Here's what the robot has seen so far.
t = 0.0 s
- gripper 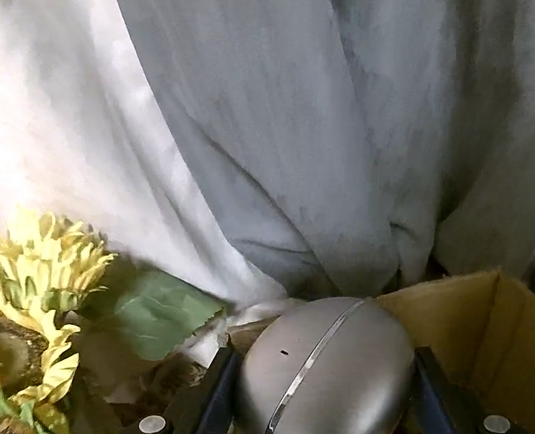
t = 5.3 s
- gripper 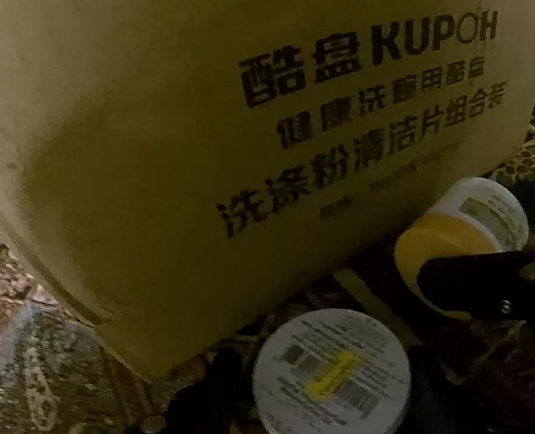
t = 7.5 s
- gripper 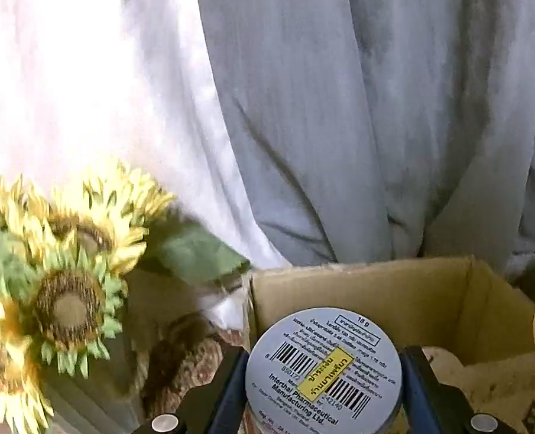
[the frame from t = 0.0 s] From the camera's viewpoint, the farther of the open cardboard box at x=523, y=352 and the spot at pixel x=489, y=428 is the open cardboard box at x=523, y=352.
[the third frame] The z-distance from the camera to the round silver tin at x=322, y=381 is 3.7 inches.
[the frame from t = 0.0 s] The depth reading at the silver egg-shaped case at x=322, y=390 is 3.4 inches.
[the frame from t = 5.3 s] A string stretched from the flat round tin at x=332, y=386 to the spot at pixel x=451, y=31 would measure 4.6 inches.
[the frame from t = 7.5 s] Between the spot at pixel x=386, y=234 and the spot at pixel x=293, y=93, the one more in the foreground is the spot at pixel x=293, y=93.
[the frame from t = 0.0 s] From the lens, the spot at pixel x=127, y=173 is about 9.9 inches away.
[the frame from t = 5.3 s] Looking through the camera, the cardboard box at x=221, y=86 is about 3.0 inches away.
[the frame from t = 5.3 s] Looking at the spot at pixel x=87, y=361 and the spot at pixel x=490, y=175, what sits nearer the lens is the spot at pixel x=87, y=361.
